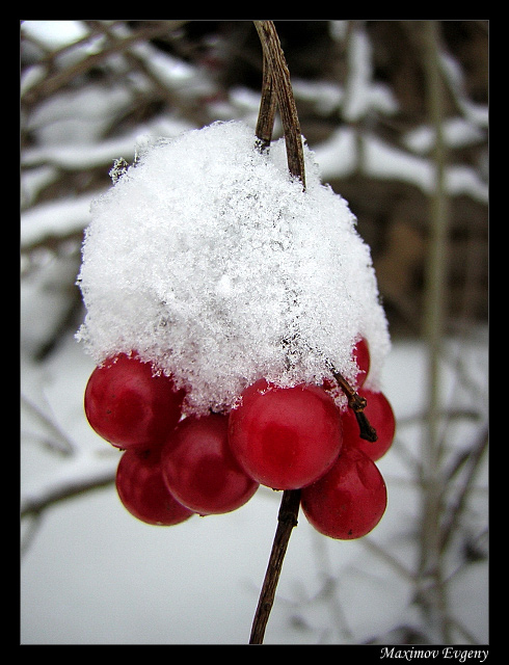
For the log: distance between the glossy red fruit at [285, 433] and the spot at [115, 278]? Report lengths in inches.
1 in
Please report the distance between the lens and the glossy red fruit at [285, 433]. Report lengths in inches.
2 in
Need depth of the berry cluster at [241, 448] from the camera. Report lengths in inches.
2 in
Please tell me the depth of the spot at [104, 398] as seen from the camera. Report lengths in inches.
2 in
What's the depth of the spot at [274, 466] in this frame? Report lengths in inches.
2 in
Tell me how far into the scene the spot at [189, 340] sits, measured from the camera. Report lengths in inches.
2 in
